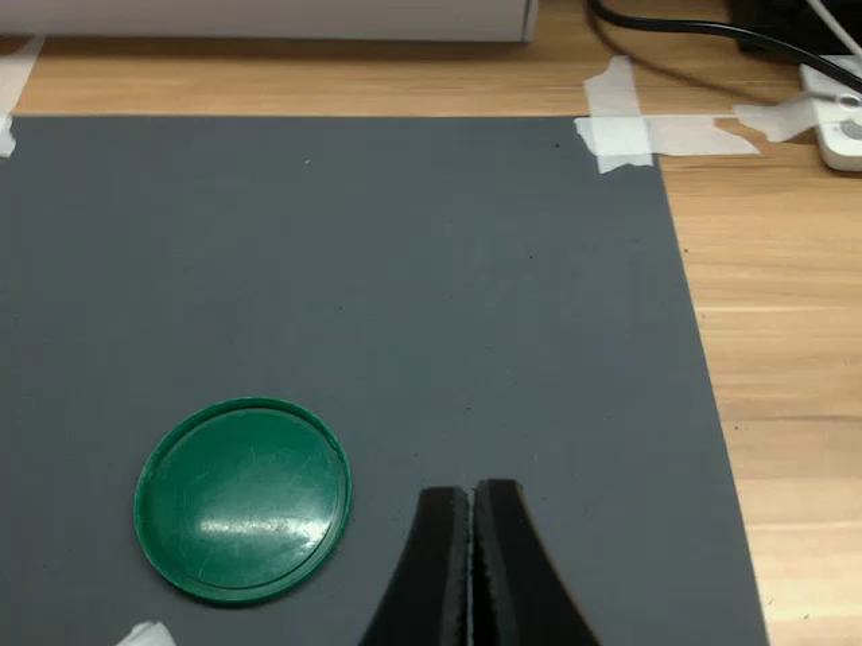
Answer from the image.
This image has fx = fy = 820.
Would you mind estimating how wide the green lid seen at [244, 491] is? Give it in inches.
3.4 in.

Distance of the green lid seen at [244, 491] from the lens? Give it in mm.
341 mm.

